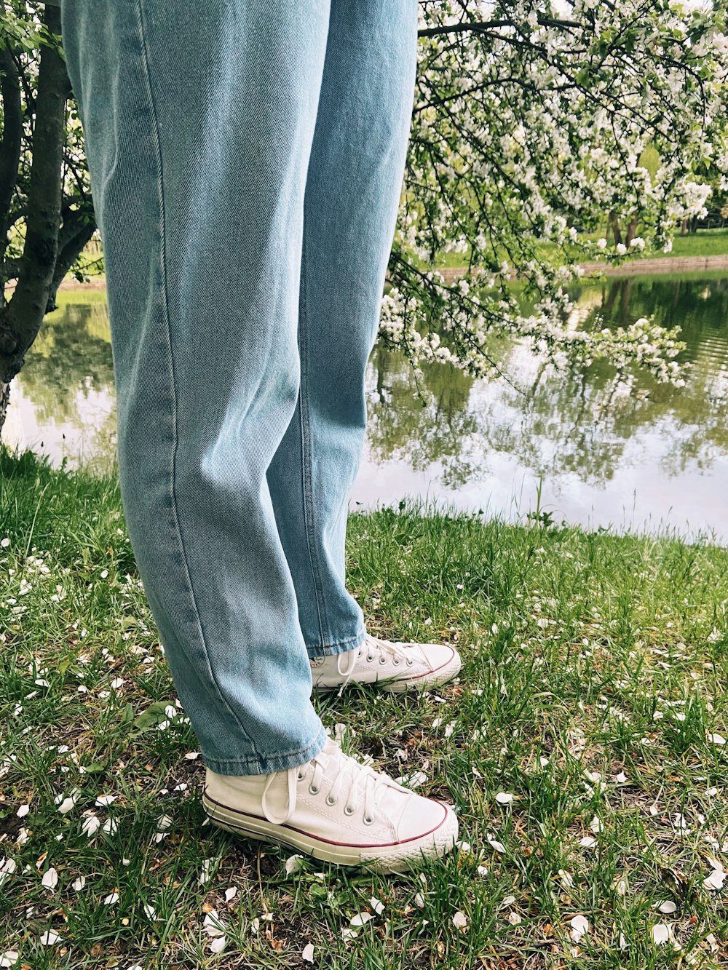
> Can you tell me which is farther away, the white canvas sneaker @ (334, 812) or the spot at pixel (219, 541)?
The white canvas sneaker @ (334, 812)
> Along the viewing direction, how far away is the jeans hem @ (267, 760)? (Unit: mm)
816 millimetres
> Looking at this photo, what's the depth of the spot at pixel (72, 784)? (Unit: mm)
964 millimetres
